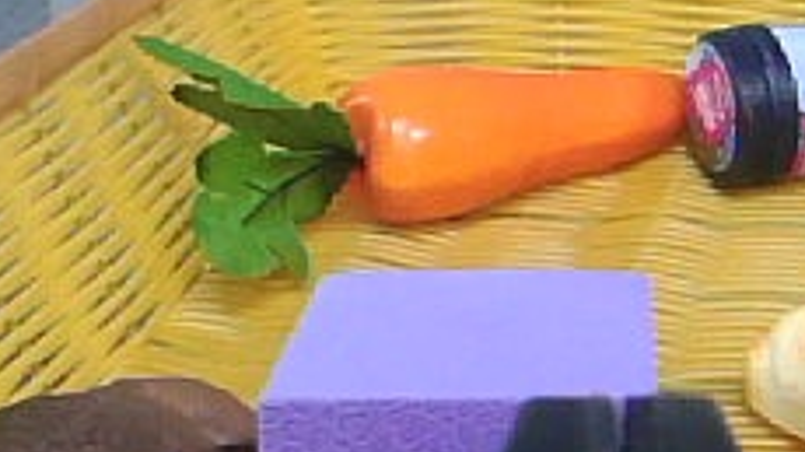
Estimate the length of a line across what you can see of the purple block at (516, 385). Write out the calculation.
True span ≈ 5.9 cm
Endpoints: (271, 385), (656, 385)
Span in the image = 656 - 271 = 385 px
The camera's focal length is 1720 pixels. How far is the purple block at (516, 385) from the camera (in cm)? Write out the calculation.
Distance from the camera = focal length × true span / span in the image = 1720 × 5.9 / 385 = 26.4 cm
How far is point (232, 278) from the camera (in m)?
0.449
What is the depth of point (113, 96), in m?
0.434
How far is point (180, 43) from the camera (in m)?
0.481
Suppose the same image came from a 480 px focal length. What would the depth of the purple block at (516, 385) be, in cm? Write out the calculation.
Distance from the camera = focal length × true span / span in the image = 480 × 5.9 / 385 = 7.4 cm
